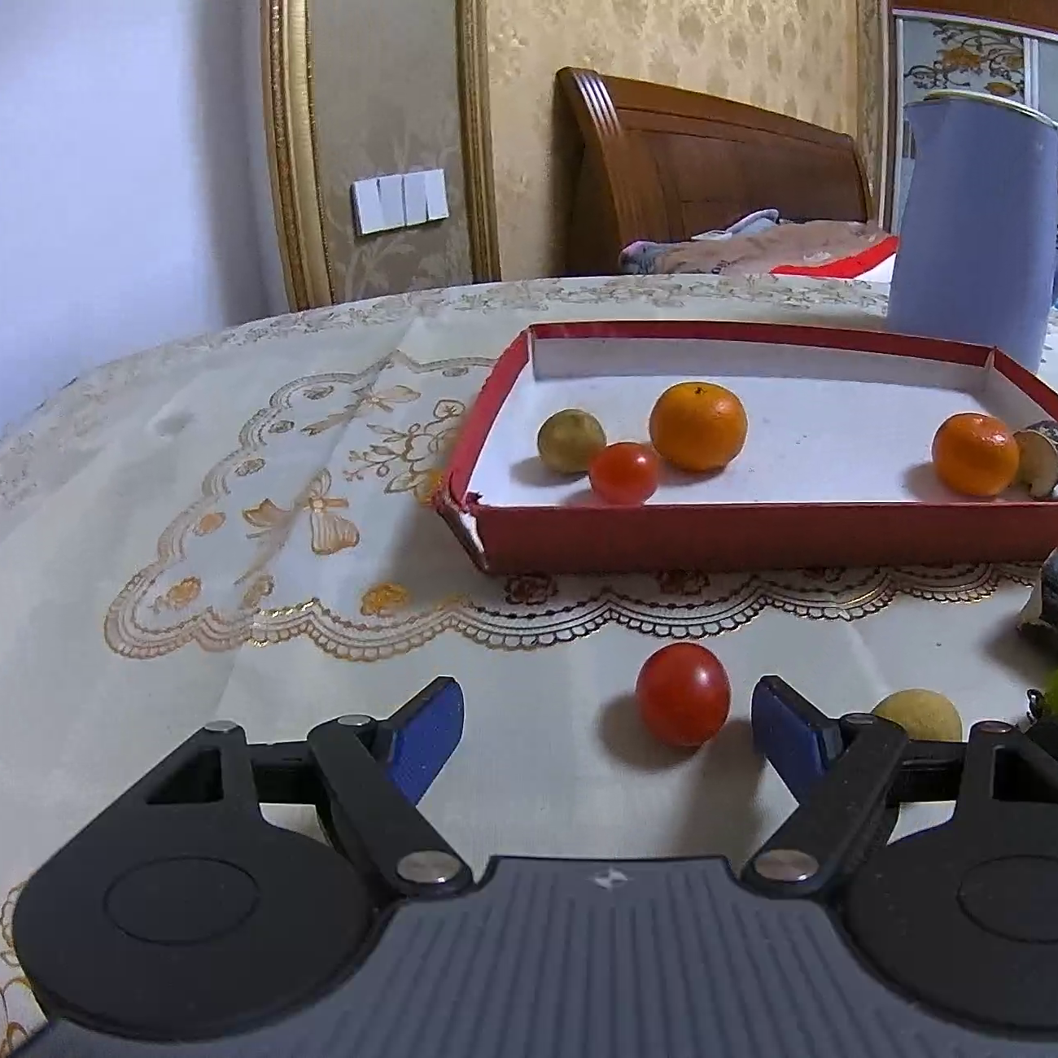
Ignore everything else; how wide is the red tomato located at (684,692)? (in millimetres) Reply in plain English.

To grasp the red tomato located at (684,692), the gripper must open about 24 millimetres.

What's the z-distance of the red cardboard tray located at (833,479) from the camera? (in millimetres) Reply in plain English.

The red cardboard tray located at (833,479) lies at roughly 262 millimetres from the camera.

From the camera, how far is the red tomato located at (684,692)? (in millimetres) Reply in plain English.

The z-distance from the camera to the red tomato located at (684,692) is 147 millimetres.

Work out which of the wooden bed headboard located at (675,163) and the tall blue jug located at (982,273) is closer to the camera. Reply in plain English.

Of the tall blue jug located at (982,273) and the wooden bed headboard located at (675,163), the one nearer the lens is the tall blue jug.

